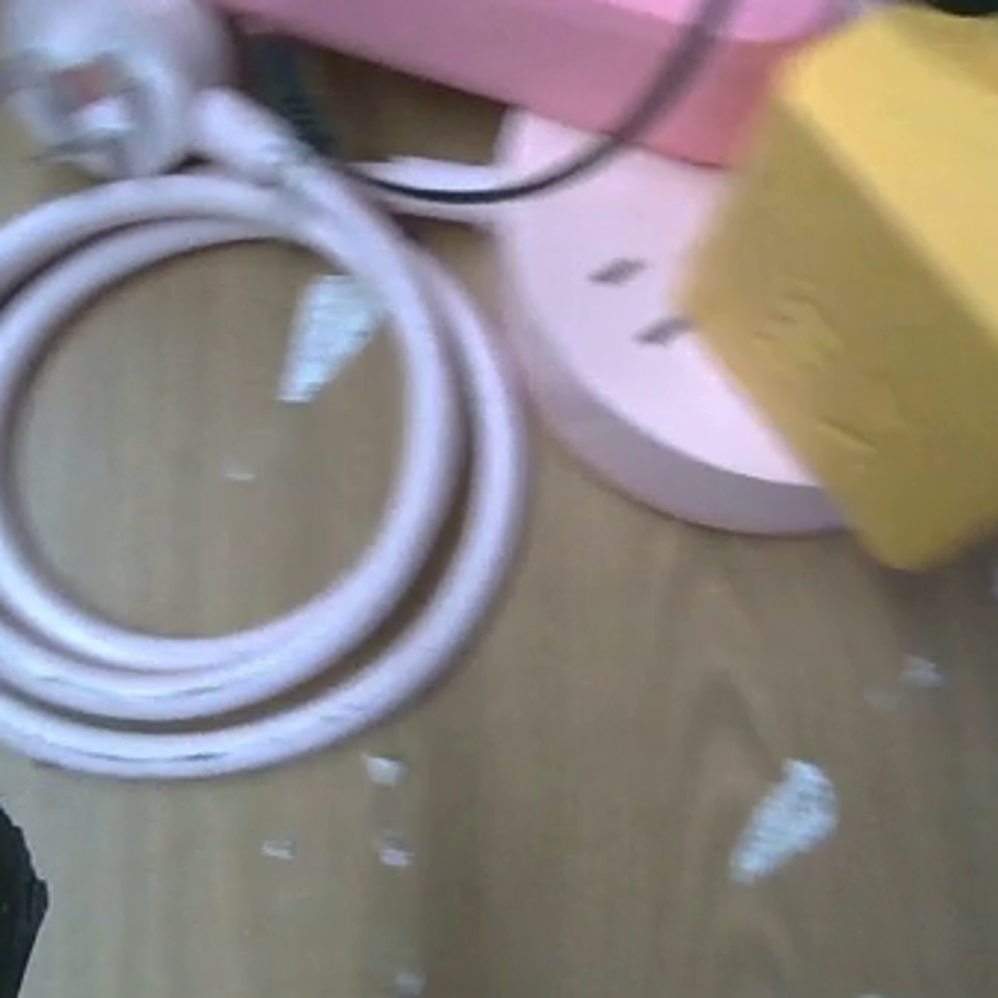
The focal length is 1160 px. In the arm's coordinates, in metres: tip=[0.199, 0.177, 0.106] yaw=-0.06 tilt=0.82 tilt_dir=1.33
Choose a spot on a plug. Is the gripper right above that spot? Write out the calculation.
Plug: at (108, 48)
Going straight down, the gripper lands at: (434, 840)
Offset right in the image ≈ -0.059 m
Offset up in the image ≈ 0.122 m
Image right, in the arm's axes = (cos(yaw), sin(yaw)) = (cos(-0.06), sin(-0.06)) = (0.998, -0.060)
Image up, in the arm's axes = (-sin(yaw), cos(yaw)) = (0.060, 0.998)
Move = offset right × image right + offset up × image up = -0.059 × (0.998, -0.060) + 0.122 × (0.060, 0.998) = (-0.052, 0.125) m
Target = tip + move = (0.199, 0.177) + (-0.052, 0.125) = (0.147, 0.302) m
Distance to move = √((-0.052)² + 0.125²) = 0.135 m
Lined up (within 0.02 m)? 0.135 ≥ 0.02, so no
